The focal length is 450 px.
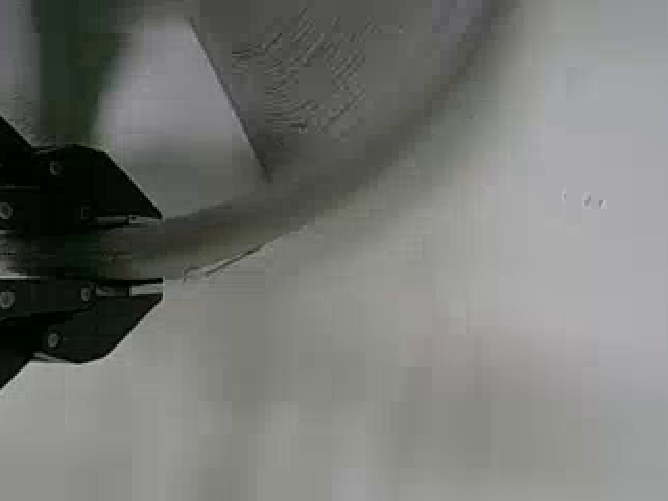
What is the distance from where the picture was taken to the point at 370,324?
7.03 inches

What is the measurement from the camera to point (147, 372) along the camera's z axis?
0.562 feet

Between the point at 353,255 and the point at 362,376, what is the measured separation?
48 mm

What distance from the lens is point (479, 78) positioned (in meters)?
0.189

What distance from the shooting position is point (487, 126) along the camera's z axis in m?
0.188

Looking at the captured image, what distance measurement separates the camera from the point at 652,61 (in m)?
0.195

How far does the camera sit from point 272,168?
178 mm

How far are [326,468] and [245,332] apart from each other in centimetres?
6.2

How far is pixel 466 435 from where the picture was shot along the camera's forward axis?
0.179 meters

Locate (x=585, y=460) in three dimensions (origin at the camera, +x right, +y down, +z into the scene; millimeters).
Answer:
(104, 87, 182)

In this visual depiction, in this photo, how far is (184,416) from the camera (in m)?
0.171

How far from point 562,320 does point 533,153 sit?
0.233 feet

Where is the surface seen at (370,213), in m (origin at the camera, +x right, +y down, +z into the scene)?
(0.015, -0.015, 0.182)

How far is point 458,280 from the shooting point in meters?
0.182

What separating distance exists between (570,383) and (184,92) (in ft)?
0.640

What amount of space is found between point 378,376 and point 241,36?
0.479 feet

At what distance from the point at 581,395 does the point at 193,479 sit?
0.521 feet

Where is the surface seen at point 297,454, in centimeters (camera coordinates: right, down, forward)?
(-1.4, 7.9, 17.3)
